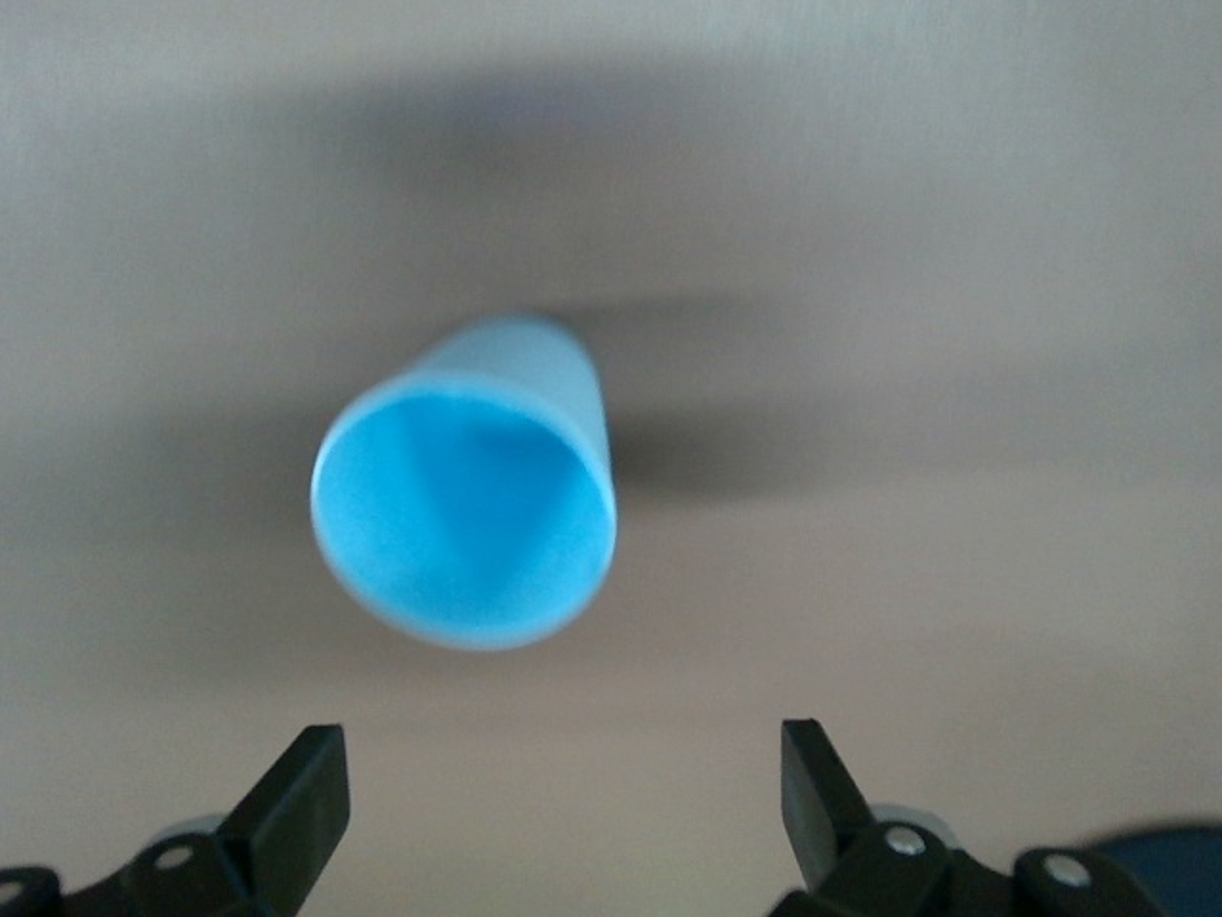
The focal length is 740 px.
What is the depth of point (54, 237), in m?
0.237
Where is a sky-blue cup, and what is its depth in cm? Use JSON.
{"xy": [464, 495], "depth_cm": 24.4}
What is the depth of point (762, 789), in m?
0.342
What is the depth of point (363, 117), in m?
0.215
